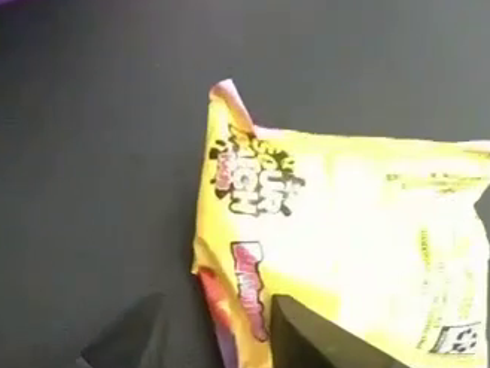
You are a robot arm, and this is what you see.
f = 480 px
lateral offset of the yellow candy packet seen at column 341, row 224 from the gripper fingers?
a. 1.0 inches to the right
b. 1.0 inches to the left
a
